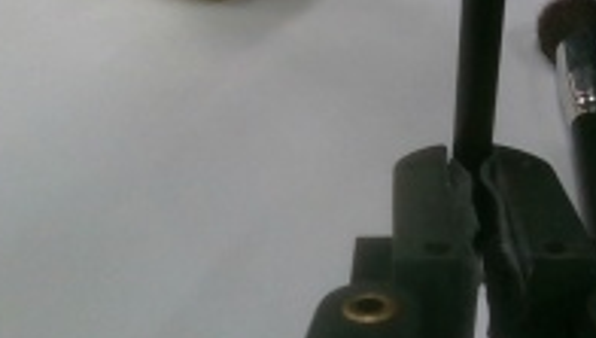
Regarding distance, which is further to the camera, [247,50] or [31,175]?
[247,50]

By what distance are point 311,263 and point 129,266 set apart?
50 millimetres

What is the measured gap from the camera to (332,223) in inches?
8.14

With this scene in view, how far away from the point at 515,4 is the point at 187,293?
225 mm

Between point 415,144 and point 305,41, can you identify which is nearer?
point 415,144

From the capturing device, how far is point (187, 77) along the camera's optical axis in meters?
0.26

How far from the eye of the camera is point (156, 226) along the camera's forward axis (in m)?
0.20

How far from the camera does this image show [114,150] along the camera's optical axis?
230mm

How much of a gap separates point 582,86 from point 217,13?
0.522ft

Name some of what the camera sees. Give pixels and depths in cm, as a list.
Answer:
- soft-tipped brush [579,83]: 24.3 cm

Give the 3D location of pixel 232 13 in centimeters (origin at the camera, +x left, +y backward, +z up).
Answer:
(2.8, -30.0, 6.9)

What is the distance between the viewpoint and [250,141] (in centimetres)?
23.5

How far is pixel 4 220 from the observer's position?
20.5 centimetres

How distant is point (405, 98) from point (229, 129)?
0.229 feet

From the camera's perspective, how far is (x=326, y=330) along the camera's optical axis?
0.07 metres

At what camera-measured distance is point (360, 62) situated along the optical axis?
0.28 metres

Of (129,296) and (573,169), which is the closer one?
(129,296)

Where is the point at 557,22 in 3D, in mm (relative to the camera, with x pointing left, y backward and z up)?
(-113, -272, 64)
